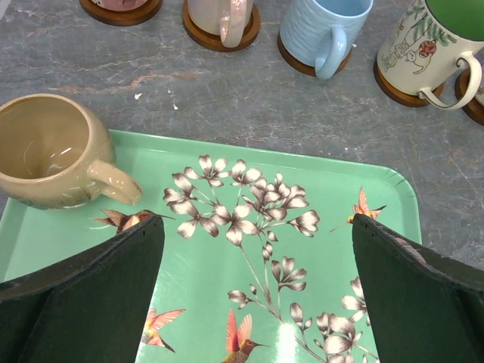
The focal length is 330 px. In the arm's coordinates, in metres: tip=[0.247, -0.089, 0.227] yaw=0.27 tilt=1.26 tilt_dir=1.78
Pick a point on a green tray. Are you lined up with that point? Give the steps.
Green tray: at (209, 270)
Going straight down, the gripper lands at: (220, 273)
Error right in the image ≈ -0.011 m
Error up in the image ≈ 0.002 m
Image right, in the arm's axes = (cos(yaw), sin(yaw)) = (cos(0.27), sin(0.27)) = (0.964, 0.267)
Image up, in the arm's axes = (-sin(yaw), cos(yaw)) = (-0.267, 0.964)
Move = error right × image right + error up × image up = -0.011 × (0.964, 0.267) + 0.002 × (-0.267, 0.964) = (-0.011, -0.001) m
Target = tip + move = (0.247, -0.089) + (-0.011, -0.001) = (0.236, -0.090) m
Distance to move = √((-0.011)² + (-0.001)²) = 0.011 m
Lined up (within 0.02 m)? 0.011 < 0.02, so yes
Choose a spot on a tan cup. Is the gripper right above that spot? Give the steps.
Tan cup: at (44, 145)
Going straight down, the gripper lands at: (220, 273)
Error right in the image ≈ -0.186 m
Error up in the image ≈ 0.120 m
Image right, in the arm's axes = (cos(yaw), sin(yaw)) = (cos(0.27), sin(0.27)) = (0.964, 0.267)
Image up, in the arm's axes = (-sin(yaw), cos(yaw)) = (-0.267, 0.964)
Move = error right × image right + error up × image up = -0.186 × (0.964, 0.267) + 0.120 × (-0.267, 0.964) = (-0.211, 0.066) m
Target = tip + move = (0.247, -0.089) + (-0.211, 0.066) = (0.036, -0.023) m
Distance to move = √((-0.211)² + 0.066²) = 0.221 m
Lined up (within 0.02 m)? 0.221 ≥ 0.02, so no
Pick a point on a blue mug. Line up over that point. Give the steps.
Blue mug: at (321, 26)
Going straight down, the gripper lands at: (220, 273)
Error right in the image ≈ 0.101 m
Error up in the image ≈ 0.275 m
Image right, in the arm's axes = (cos(yaw), sin(yaw)) = (cos(0.27), sin(0.27)) = (0.964, 0.267)
Image up, in the arm's axes = (-sin(yaw), cos(yaw)) = (-0.267, 0.964)
Move = error right × image right + error up × image up = 0.101 × (0.964, 0.267) + 0.275 × (-0.267, 0.964) = (0.024, 0.292) m
Target = tip + move = (0.247, -0.089) + (0.024, 0.292) = (0.271, 0.203) m
Distance to move = √(0.024² + 0.292²) = 0.293 m
Lined up before moving (within 0.02 m)? 0.293 ≥ 0.02, so no
